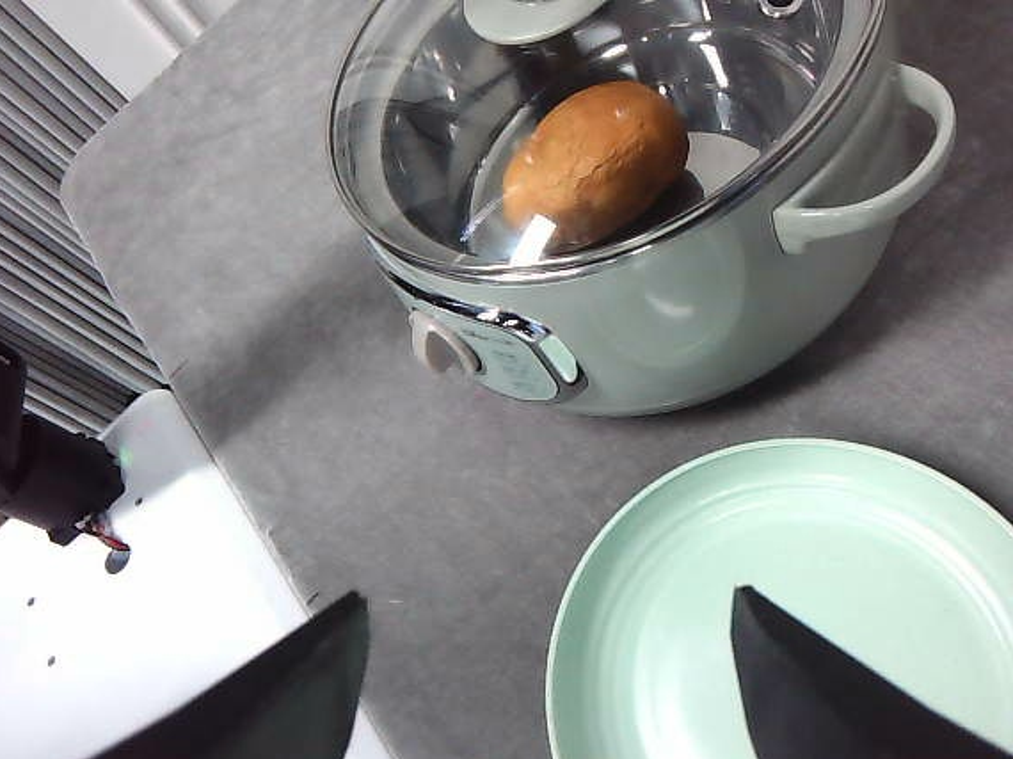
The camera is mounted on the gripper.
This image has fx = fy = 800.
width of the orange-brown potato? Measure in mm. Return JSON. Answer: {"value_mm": 75}
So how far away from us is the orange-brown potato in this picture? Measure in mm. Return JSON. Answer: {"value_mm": 358}
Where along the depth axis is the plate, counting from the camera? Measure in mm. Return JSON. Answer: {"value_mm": 332}
